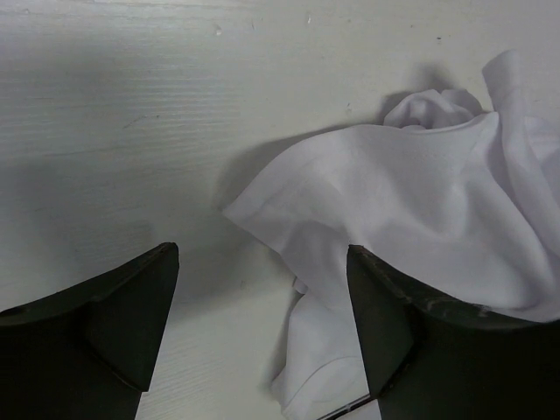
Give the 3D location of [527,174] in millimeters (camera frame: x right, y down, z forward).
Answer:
(123, -19, 164)

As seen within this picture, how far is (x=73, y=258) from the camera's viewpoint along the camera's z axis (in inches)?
6.41

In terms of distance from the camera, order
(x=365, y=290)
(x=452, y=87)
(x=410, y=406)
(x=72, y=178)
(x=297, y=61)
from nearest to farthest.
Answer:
(x=410, y=406)
(x=365, y=290)
(x=72, y=178)
(x=297, y=61)
(x=452, y=87)

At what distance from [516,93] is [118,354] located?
0.643ft

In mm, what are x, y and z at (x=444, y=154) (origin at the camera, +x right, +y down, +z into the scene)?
(77, -26, 153)

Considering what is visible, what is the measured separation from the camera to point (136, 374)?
10.5cm

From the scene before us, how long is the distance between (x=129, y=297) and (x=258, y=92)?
111 millimetres

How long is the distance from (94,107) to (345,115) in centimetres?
12.7

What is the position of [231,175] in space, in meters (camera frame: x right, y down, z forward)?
(-0.022, -0.020, 0.180)

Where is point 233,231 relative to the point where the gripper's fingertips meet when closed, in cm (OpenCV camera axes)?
(-1.8, -0.6, 4.7)

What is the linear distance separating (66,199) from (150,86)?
6.2cm

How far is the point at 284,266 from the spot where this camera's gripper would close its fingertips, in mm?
80

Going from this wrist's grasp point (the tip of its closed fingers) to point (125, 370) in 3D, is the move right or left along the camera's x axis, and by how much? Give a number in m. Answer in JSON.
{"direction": "left", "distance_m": 0.037}

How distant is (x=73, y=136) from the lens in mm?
140

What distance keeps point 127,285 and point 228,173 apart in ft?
0.30

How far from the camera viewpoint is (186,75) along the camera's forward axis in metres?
0.15

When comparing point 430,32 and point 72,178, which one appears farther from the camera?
point 430,32

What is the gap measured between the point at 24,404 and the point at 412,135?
16.0 cm

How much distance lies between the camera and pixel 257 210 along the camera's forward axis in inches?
6.86

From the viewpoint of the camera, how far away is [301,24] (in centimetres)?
16.0

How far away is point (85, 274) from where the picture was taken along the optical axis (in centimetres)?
16.9

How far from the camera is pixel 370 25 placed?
0.577 feet

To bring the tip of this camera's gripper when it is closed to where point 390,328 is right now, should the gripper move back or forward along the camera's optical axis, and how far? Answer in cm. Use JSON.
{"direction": "back", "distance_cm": 5.7}

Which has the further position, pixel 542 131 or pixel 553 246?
pixel 542 131

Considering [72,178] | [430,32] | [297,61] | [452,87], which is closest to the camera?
[72,178]

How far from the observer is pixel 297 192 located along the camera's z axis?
0.17 metres

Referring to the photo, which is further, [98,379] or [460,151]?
[460,151]
